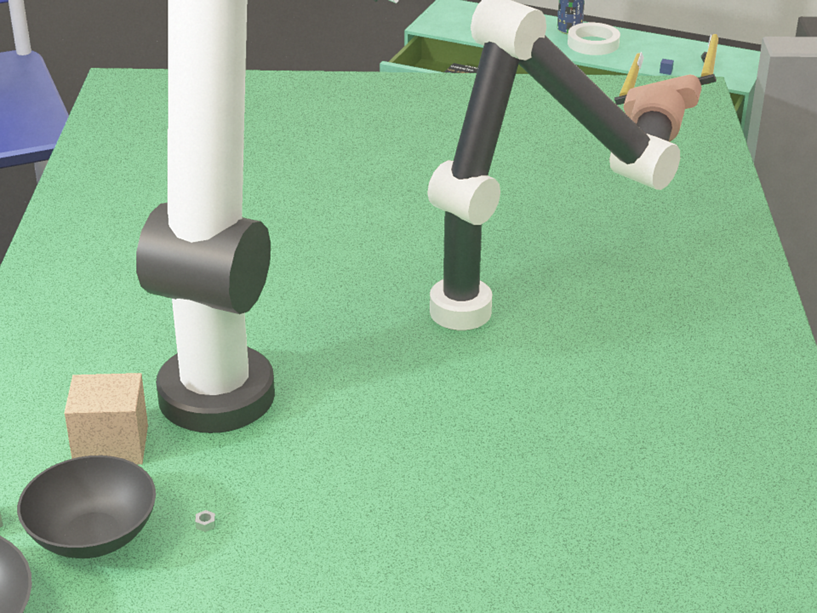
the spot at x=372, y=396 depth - 1.70 m
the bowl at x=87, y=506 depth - 1.54 m
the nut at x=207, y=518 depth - 1.53 m
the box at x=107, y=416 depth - 1.56 m
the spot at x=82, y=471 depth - 1.54 m
